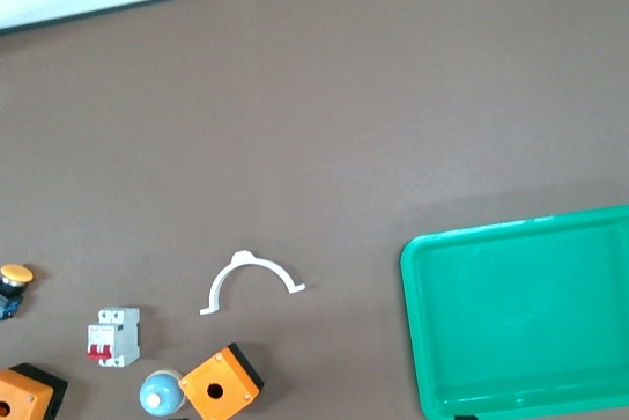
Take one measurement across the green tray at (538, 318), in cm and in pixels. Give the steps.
True span ≈ 26.3 cm
Edges: (524, 220), (552, 414)
Apparent span = √((552 - 524)² + (414 - 220)²) = 196 px
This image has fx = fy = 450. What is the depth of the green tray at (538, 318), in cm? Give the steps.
Distance = focal length · true span / apparent span = 450 · 26.3 / 196 = 60.4 cm
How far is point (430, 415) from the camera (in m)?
0.607
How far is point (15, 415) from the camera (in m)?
0.600
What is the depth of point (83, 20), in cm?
63.1
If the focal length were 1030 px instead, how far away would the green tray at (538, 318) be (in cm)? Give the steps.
Distance = focal length · true span / apparent span = 1030 · 26.3 / 196 = 138.2 cm
